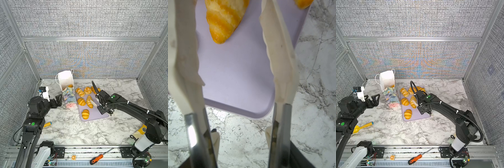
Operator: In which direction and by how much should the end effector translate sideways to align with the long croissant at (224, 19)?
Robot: 0.033 metres to the left
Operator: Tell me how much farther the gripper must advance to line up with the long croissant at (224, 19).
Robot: Approximately 0.109 metres
